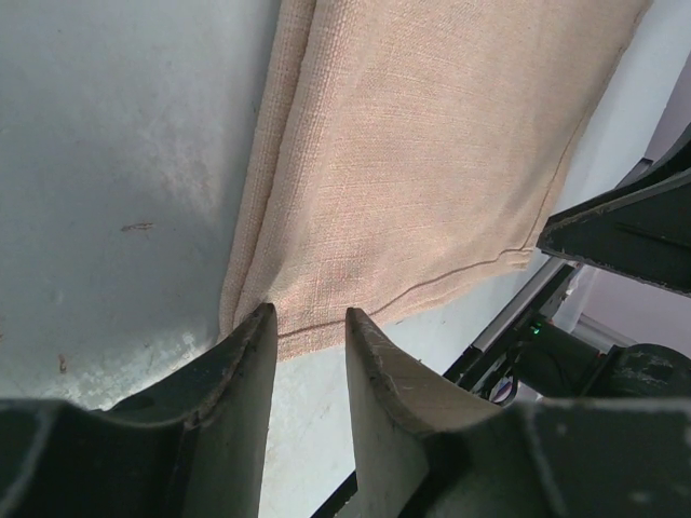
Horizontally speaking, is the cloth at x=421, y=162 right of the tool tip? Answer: Yes.
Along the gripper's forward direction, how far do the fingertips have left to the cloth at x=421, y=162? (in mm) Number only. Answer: 58
